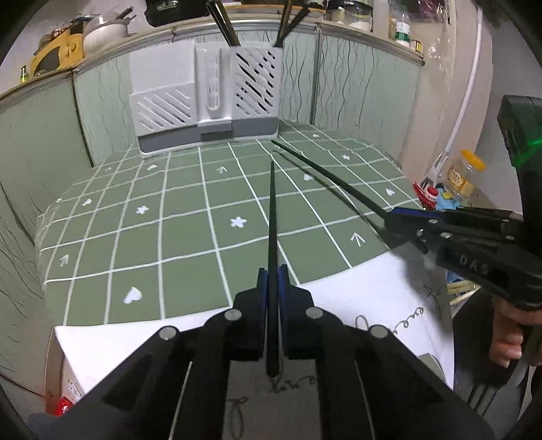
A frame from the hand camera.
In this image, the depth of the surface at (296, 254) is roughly 0.16 m.
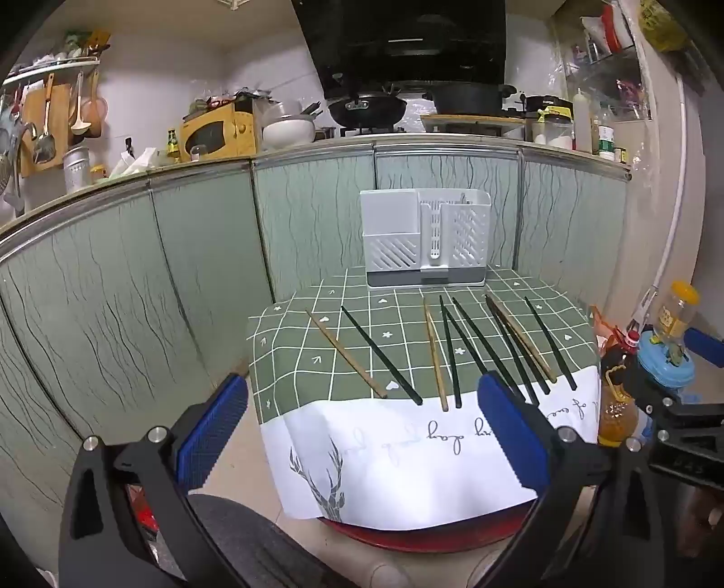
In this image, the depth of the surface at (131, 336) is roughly 0.48 m.
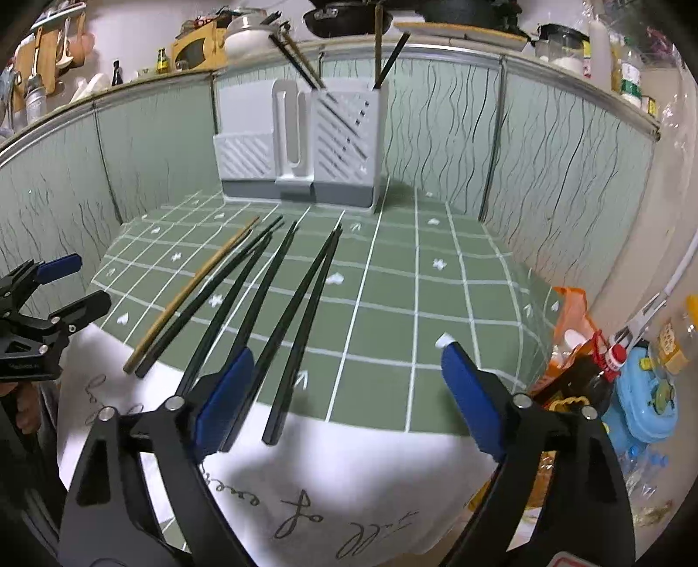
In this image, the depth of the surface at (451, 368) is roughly 0.11 m.
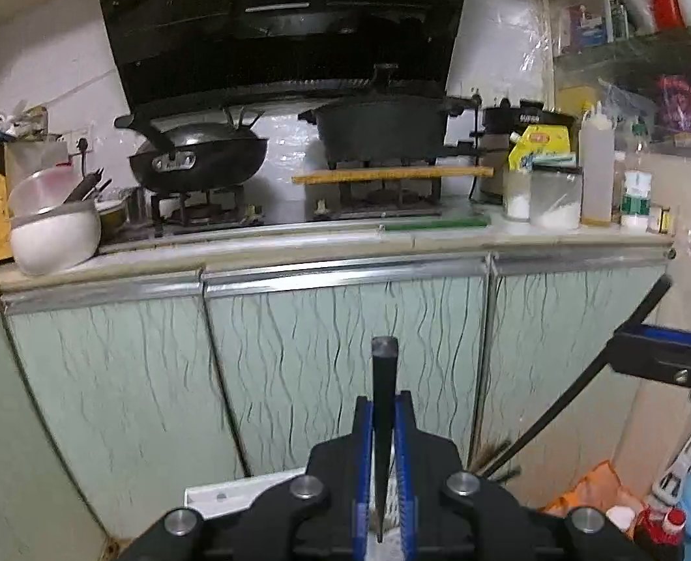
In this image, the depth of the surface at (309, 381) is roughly 0.65 m.
